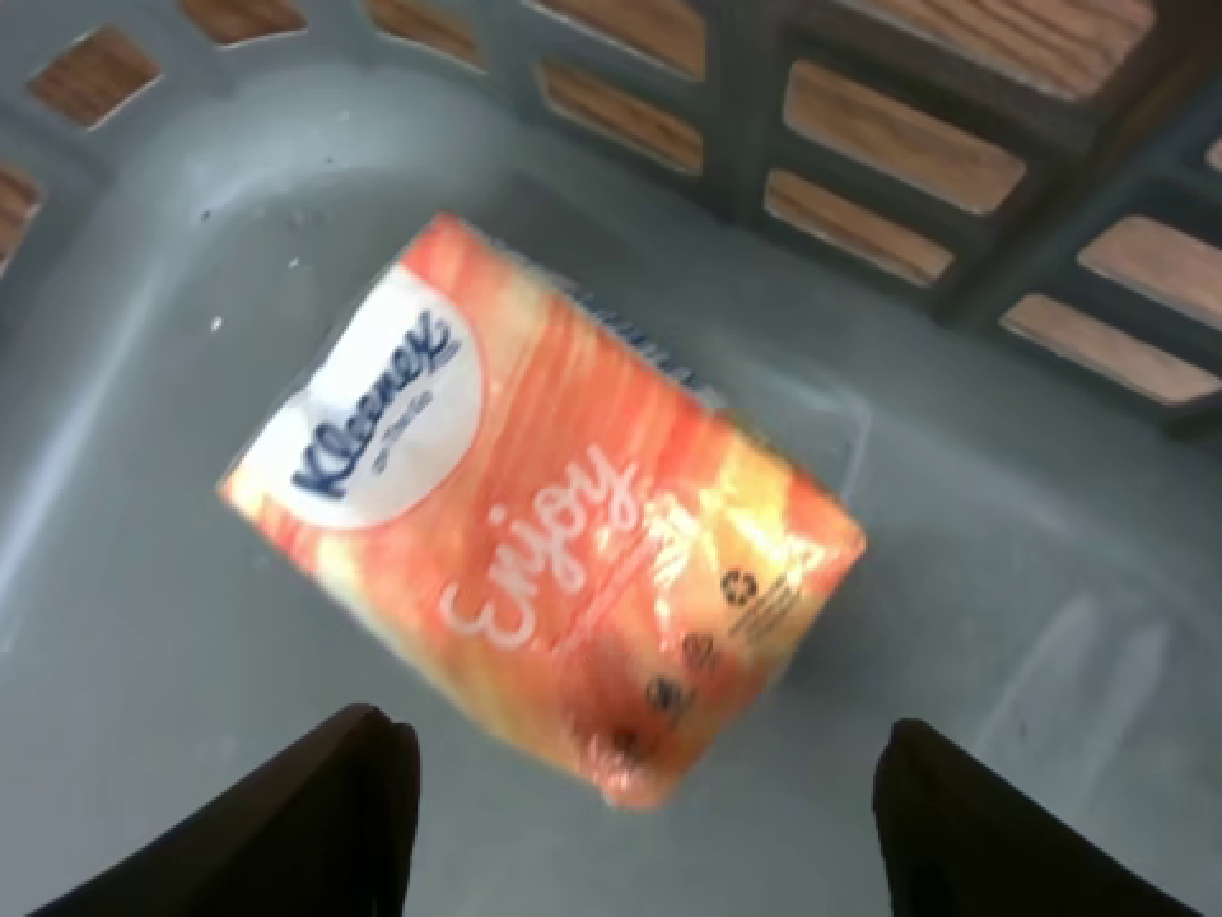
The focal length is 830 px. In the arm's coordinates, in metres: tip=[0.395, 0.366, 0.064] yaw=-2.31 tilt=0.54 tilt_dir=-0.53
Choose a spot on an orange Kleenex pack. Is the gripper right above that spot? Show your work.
Orange Kleenex pack: at (558, 531)
Where the gripper would land: (640, 729)
Gap right in the picture ≈ -0.011 m
Gap up in the picture ≈ 0.025 m
Picture right, in the arm's axes = (cos(yaw), sin(yaw)) = (cos(-2.31), sin(-2.31)) = (-0.674, -0.739)
Picture up, in the arm's axes = (-sin(yaw), cos(yaw)) = (0.739, -0.674)
Move = gap right × picture right + gap up × picture up = -0.011 × (-0.674, -0.739) + 0.025 × (0.739, -0.674) = (0.026, -0.009) m
Target = tip + move = (0.395, 0.366) + (0.026, -0.009) = (0.421, 0.357) m
Length of the move = √(0.026² + (-0.009)²) = 0.028 m
Lined up (within 0.02 m)? 0.028 ≥ 0.02, so no
